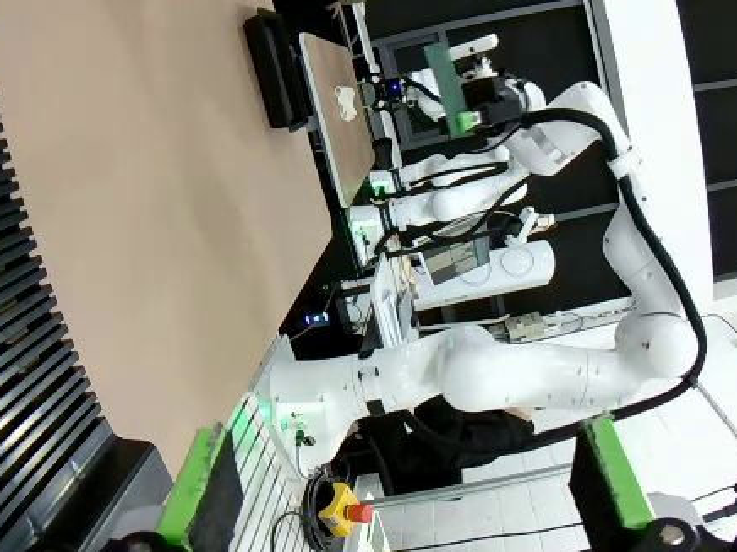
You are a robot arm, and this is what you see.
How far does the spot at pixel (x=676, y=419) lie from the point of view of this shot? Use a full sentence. Along the camera's viewing axis, the spot at pixel (x=676, y=419) is 361 centimetres out.
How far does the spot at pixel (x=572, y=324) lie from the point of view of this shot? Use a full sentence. Along the camera's viewing axis, the spot at pixel (x=572, y=324) is 501 centimetres out.
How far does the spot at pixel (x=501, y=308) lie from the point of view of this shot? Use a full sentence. Along the camera's viewing axis, the spot at pixel (x=501, y=308) is 528 centimetres out.
